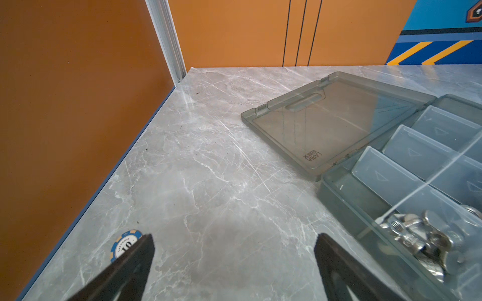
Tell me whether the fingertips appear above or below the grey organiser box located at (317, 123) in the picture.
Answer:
below
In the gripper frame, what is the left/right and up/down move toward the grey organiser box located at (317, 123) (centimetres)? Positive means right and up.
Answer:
[+16.8, -2.4]
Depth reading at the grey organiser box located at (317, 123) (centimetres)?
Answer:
33.8
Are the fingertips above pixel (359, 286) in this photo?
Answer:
yes
